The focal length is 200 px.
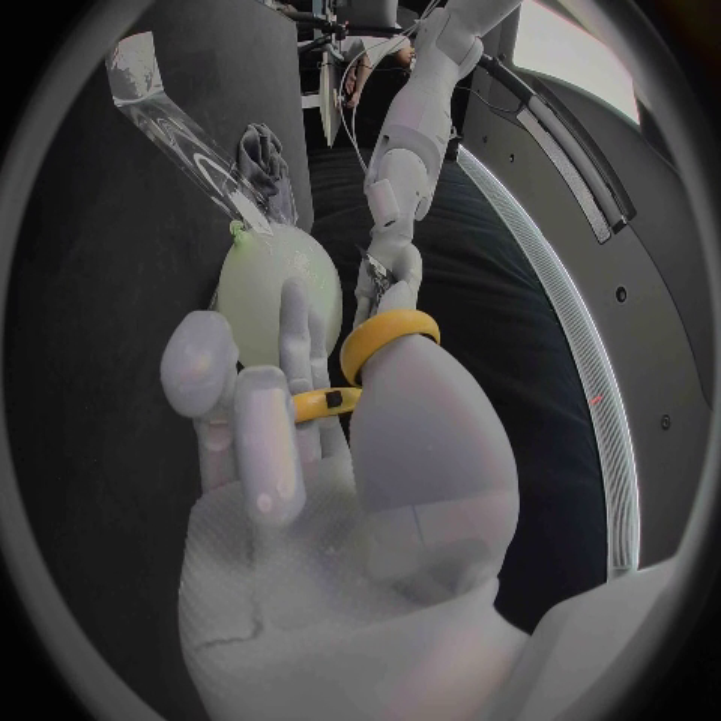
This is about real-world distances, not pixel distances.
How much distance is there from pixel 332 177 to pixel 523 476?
2.203 m

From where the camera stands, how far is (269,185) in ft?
0.970

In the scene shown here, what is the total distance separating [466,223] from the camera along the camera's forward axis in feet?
4.347

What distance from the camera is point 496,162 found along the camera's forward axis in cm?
134.1

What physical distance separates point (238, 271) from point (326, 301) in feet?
0.310

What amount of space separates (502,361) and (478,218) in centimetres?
112.3

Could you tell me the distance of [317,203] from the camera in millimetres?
1391

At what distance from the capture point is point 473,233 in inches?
50.05

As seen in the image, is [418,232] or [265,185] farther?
[418,232]

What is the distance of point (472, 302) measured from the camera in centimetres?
99.8

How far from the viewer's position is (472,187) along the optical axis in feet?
5.403

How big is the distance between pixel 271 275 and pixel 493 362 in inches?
39.96

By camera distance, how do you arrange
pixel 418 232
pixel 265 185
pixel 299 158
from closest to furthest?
pixel 265 185
pixel 299 158
pixel 418 232

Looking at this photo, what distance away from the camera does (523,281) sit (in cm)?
110.0

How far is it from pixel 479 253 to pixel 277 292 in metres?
1.469

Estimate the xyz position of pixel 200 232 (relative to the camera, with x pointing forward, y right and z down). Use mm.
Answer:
(180, -183, -119)

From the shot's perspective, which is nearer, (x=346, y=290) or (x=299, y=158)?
(x=299, y=158)

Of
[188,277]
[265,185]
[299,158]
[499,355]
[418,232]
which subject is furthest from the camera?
[418,232]

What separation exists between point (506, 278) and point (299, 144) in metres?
1.337

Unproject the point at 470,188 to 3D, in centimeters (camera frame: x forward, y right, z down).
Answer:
(162.6, 119.5, -140.5)

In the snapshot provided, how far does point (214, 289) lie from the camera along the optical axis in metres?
0.212

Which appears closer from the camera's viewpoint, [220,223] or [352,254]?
[220,223]

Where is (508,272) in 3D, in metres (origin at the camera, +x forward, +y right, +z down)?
(1.122, 1.055, -0.470)
